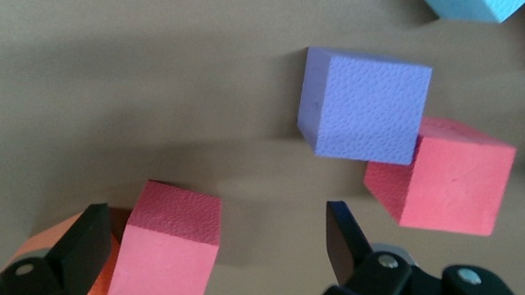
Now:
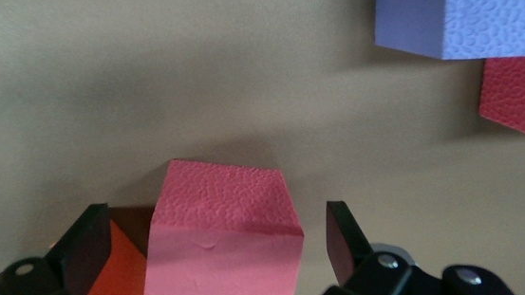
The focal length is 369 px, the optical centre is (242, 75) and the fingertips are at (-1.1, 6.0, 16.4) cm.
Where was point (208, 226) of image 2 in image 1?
[161, 231]
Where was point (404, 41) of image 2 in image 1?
[306, 133]
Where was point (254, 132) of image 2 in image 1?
[206, 169]
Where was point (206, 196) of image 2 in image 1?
[164, 211]
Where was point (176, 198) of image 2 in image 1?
[145, 209]
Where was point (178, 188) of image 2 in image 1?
[148, 202]
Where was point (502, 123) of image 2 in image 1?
[375, 195]
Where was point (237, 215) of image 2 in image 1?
[181, 227]
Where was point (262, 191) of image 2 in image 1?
[202, 212]
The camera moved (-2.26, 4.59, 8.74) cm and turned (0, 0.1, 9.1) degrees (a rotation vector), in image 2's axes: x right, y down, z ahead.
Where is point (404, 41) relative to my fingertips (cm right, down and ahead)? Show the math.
In image 1: (306, 133)
Lens distortion: small
Without the rotation = (306, 133) rotated by (0, -0.1, -9.1) degrees = (314, 122)
Disparity in x = 314 - 404 = -90 px
Pixels from centre = 314 - 242 = 72 px
Depth = (focal length · move right - pixels from centre · move ahead) / disparity = (369 · (-2.26) - 72 · 8.74) / (-90) = (-833.94 - 629.28) / (-90) = -1463.22 / (-90) = 16.3 cm
Right of the camera = (x - centre x) · depth / focal length = (404 - 242) · 16.3 / 369 = 7.2 cm
Down from the camera = (y - centre y) · depth / focal length = (41 - 75) · 16.3 / 369 = -1.5 cm
From the fingertips = (right, down, depth) - fingertips = (7.2, -1.5, 16.3) - (-1.1, 6.0, 16.4) = (8.3, -7.5, -0.1) cm
Would the fingertips close on that exact spot? no
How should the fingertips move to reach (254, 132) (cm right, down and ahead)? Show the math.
In image 1: (206, 169)
Lens distortion: small
Without the rotation = (206, 169) rotated by (0, -0.1, -9.1) degrees = (221, 174)
Disparity in y = 174 - 132 = 42 px
Pixels from centre = 174 - 75 = 99 px
Depth = (focal length · move down - pixels from centre · move ahead) / disparity = (369 · 4.59 - 99 · 8.74) / 42 = (1693.71 - 865.26) / 42 = 828.45 / 42 = 19.7 cm
Right of the camera = (x - centre x) · depth / focal length = (254 - 242) · 19.7 / 369 = 0.6 cm
Down from the camera = (y - centre y) · depth / focal length = (132 - 75) · 19.7 / 369 = 3.0 cm
From the fingertips = (right, down, depth) - fingertips = (0.6, 3.0, 19.7) - (-1.1, 6.0, 16.4) = (1.7, -3.0, 3.3) cm
Would the fingertips close on that exact spot? no
